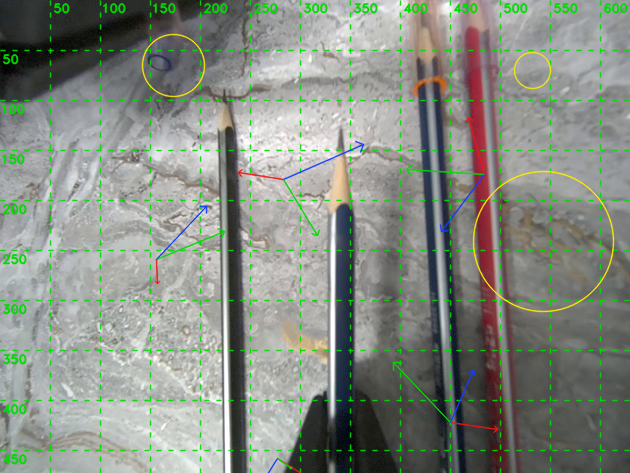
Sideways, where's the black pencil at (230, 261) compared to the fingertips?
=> 4.9 cm left
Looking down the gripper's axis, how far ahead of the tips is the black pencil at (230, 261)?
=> roughly 4.4 cm
